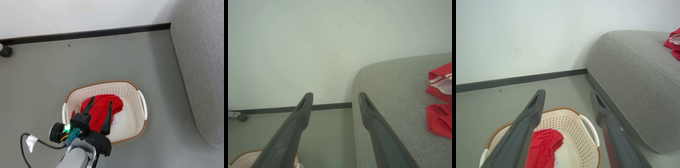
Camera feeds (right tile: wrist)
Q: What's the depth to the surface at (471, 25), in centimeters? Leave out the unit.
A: 38.7
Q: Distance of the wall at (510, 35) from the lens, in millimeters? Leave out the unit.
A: 461
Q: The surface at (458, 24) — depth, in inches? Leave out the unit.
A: 14.6
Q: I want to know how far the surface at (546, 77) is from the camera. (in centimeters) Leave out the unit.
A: 69.2
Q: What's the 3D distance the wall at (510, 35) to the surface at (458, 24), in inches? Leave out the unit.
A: 6.7
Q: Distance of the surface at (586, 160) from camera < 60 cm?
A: yes
